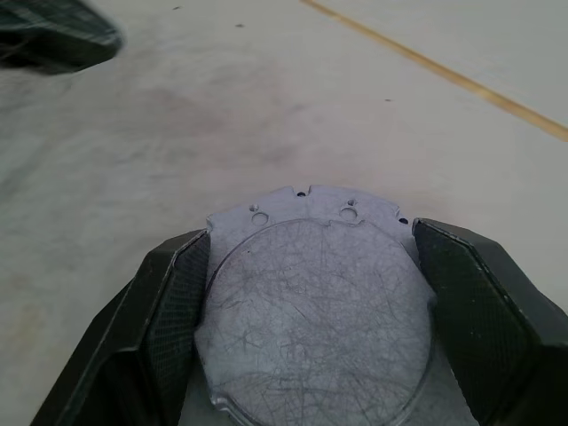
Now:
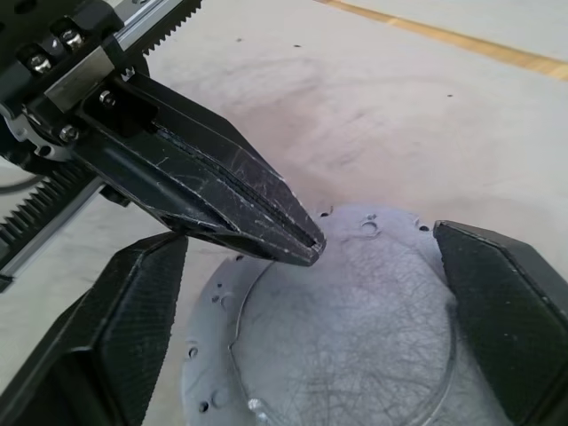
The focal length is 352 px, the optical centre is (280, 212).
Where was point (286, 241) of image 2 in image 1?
moved
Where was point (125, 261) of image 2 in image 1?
on the gripper
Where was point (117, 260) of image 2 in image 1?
on the gripper
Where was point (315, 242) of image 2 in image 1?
moved
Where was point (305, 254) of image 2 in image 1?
moved
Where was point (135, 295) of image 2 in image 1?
on the gripper
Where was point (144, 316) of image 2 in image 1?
on the gripper
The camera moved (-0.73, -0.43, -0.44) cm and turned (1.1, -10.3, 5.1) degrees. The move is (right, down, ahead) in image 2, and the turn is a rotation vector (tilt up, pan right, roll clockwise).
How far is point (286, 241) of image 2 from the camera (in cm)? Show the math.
Match in image 1: it moved, so can't triangulate
Depth by eye ≈ 8.6 cm
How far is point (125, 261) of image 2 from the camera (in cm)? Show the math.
Match in image 1: it moves with the camera, so can't triangulate
Depth by eye ≈ 7.3 cm
